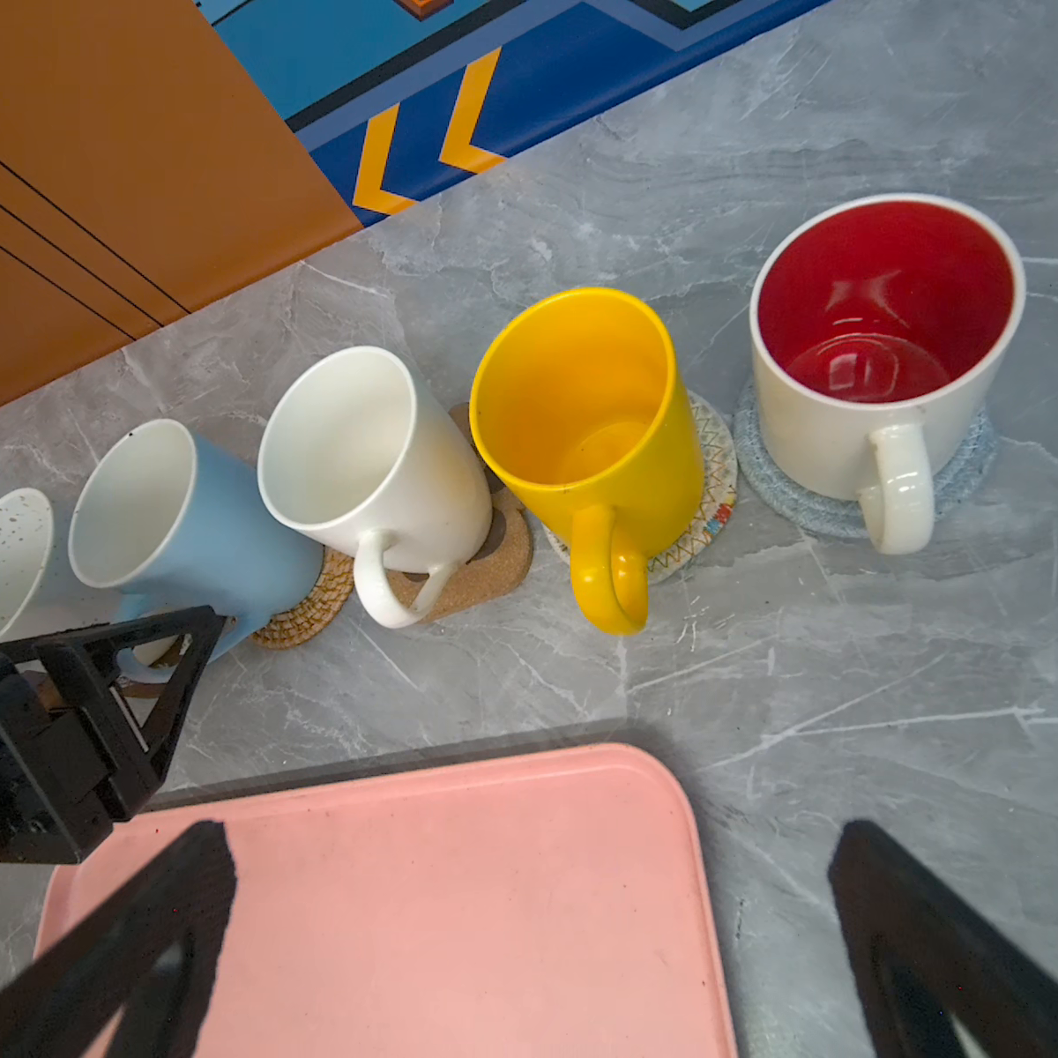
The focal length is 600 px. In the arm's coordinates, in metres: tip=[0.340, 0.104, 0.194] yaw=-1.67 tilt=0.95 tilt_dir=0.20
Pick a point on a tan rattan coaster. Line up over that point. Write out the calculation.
Tan rattan coaster: pixel (309, 605)
Spot straight below the gripper: (697, 817)
Offset right in the image ≈ -0.220 m
Offset up in the image ≈ 0.109 m
Image right, in the arm's axes = (cos(yaw), sin(yaw)) = (cos(-1.67), sin(-1.67)) = (-0.099, -0.995)
Image up, in the arm's axes = (-sin(yaw), cos(yaw)) = (0.995, -0.099)
Move = offset right * image right + offset up * image up = -0.220 * (-0.099, -0.995) + 0.109 * (0.995, -0.099) = (0.130, 0.208) m
New position = tip + move = (0.340, 0.104) + (0.130, 0.208) = (0.470, 0.312) m
Length of the move = sqrt(0.130^2 + 0.208^2) = 0.245 m
Lined up to begin with (within 0.02 m)? 0.245 >= 0.02, so no
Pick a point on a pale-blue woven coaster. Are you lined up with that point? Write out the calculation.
Pale-blue woven coaster: pixel (768, 477)
Spot straight below the gripper: (697, 817)
Offset right in the image ≈ 0.049 m
Offset up in the image ≈ 0.136 m
Image right, in the arm's axes = (cos(yaw), sin(yaw)) = (cos(-1.67), sin(-1.67)) = (-0.099, -0.995)
Image up, in the arm's axes = (-sin(yaw), cos(yaw)) = (0.995, -0.099)
Move = offset right * image right + offset up * image up = 0.049 * (-0.099, -0.995) + 0.136 * (0.995, -0.099) = (0.130, -0.062) m
New position = tip + move = (0.340, 0.104) + (0.130, -0.062) = (0.470, 0.042) m
Length of the move = sqrt(0.130^2 + (-0.062)^2) = 0.144 m
Lined up (within 0.02 m)? 0.144 >= 0.02, so no
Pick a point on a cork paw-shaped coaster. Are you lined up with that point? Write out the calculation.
Cork paw-shaped coaster: pixel (492, 558)
Spot straight below the gripper: (697, 817)
Offset right in the image ≈ -0.096 m
Offset up in the image ≈ 0.119 m
Image right, in the arm's axes = (cos(yaw), sin(yaw)) = (cos(-1.67), sin(-1.67)) = (-0.099, -0.995)
Image up, in the arm's axes = (-sin(yaw), cos(yaw)) = (0.995, -0.099)
Move = offset right * image right + offset up * image up = -0.096 * (-0.099, -0.995) + 0.119 * (0.995, -0.099) = (0.128, 0.084) m
New position = tip + move = (0.340, 0.104) + (0.128, 0.084) = (0.468, 0.188) m
Length of the move = sqrt(0.128^2 + 0.084^2) = 0.153 m
Lined up (within 0.02 m)? 0.153 >= 0.02, so no
